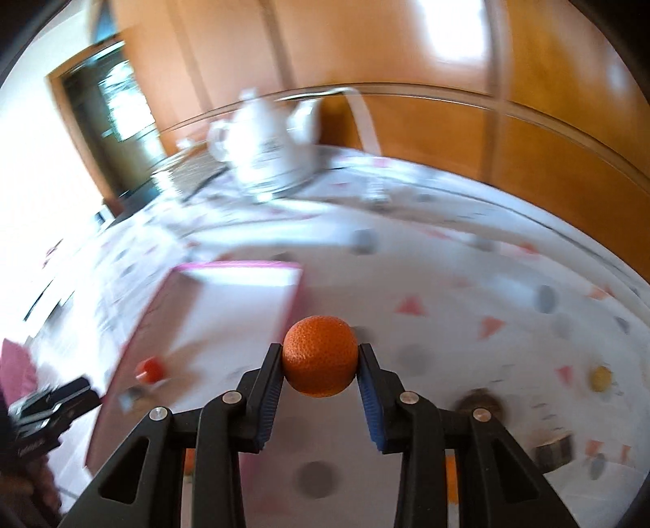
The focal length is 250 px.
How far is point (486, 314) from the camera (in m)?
0.198
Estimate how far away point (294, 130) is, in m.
0.335
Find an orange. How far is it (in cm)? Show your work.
Pixel: (319, 349)
Edge pixels: (320, 315), (320, 397)
Size in pixels = 397 - 315 = 82 px
Real size: about 4.0 cm
Depth = focal length * real size / size in pixels = 250 * 4.0 / 82 = 12.2 cm
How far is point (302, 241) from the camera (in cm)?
30.1
